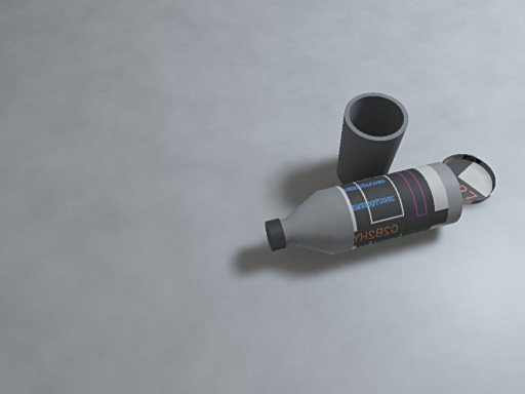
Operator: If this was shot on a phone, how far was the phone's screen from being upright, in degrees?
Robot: 57
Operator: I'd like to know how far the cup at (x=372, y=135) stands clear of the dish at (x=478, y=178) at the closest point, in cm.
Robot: 5.5
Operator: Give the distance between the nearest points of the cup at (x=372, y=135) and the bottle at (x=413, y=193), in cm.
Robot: 0.6
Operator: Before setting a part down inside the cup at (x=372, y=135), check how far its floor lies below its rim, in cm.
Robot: 9.0
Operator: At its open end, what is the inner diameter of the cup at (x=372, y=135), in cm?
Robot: 5.3
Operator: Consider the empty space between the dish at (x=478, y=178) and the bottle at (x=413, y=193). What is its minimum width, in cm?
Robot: 1.6
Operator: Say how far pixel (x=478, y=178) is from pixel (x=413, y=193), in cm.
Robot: 12.8
